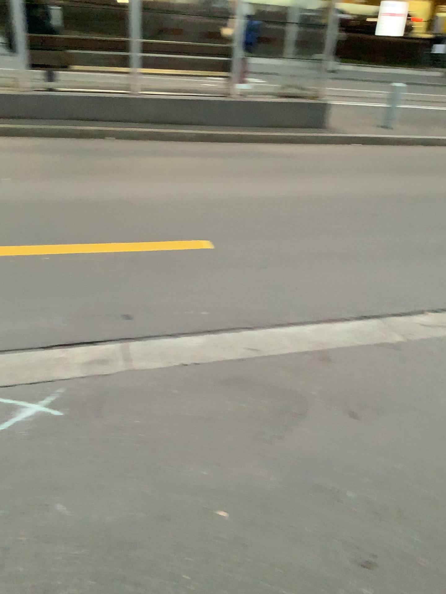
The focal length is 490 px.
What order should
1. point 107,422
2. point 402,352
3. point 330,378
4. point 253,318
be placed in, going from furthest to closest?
1. point 253,318
2. point 402,352
3. point 330,378
4. point 107,422

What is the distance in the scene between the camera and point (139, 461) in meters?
1.74

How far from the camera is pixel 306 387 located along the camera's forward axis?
221cm

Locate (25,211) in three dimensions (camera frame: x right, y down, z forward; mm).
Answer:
(-1631, -660, 4086)

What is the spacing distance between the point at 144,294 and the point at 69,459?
4.70ft

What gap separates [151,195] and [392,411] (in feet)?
10.5

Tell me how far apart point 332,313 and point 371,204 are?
235cm

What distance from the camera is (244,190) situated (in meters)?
4.93

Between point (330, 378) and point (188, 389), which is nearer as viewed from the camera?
point (188, 389)

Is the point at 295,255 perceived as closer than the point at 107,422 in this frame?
No

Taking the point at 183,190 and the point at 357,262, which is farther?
the point at 183,190

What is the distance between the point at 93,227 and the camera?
3885mm

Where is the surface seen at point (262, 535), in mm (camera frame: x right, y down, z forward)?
(124, 753, 1508)

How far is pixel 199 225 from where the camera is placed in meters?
4.07

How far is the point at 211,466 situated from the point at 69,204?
3.14 metres

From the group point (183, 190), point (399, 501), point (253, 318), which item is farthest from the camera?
point (183, 190)

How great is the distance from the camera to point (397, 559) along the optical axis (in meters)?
1.48

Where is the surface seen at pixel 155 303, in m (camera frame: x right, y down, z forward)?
(-0.40, 0.08, 2.95)

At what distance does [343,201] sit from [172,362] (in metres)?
3.24

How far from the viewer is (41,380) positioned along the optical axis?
2.11 m

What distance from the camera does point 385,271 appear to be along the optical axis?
3.57 m

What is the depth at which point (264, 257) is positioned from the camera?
3.65 m

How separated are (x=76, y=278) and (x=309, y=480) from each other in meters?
2.03
